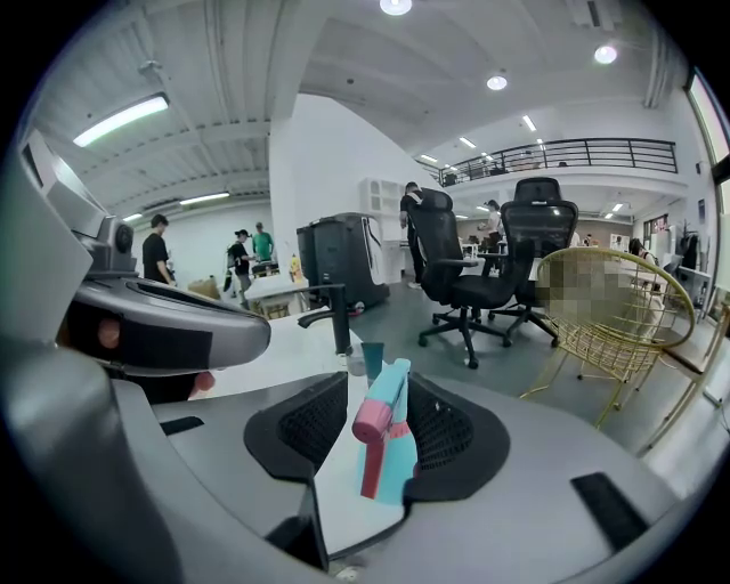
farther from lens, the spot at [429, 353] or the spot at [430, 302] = the spot at [430, 302]
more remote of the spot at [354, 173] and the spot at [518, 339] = the spot at [354, 173]
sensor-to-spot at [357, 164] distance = 2.4 m
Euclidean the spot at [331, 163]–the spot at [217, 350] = 2.9 m
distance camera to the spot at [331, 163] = 2.2 m
